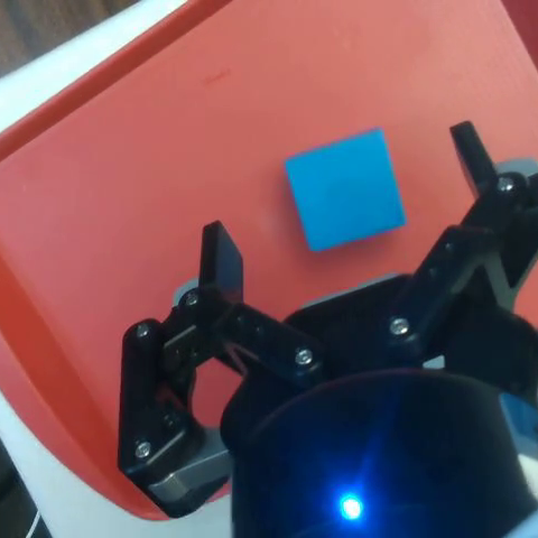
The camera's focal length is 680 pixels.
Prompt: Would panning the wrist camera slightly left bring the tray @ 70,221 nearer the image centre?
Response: Yes

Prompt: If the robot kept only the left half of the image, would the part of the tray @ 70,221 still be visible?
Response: Yes

